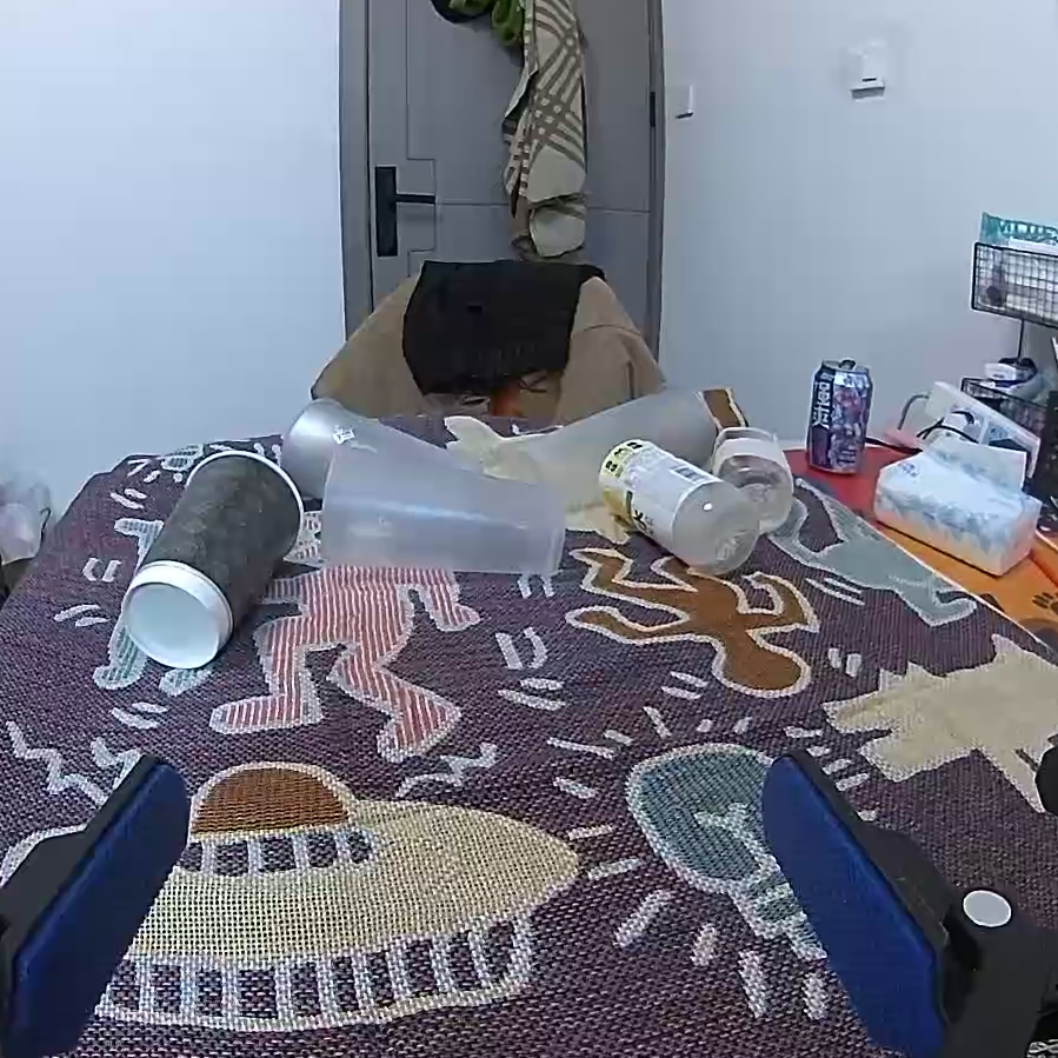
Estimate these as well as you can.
Prompt: From the camera's viewpoint, should the frosted plastic cup @ column 397, row 507 be moved right or left to close the sideways gap to the dark paper cup @ column 233, row 523?
Response: left

Prompt: With the origin at the labelled bottle @ column 658, row 491 and x increasing to the right in the image, is the dark paper cup @ column 233, row 523's x coordinate negative or positive?
Response: negative

Prompt: If the box drawn around the frosted plastic cup @ column 397, row 507 is expanded until it covers the labelled bottle @ column 658, row 491 too, which vertical edge of the box stays where it was, the left or right one?
Response: left

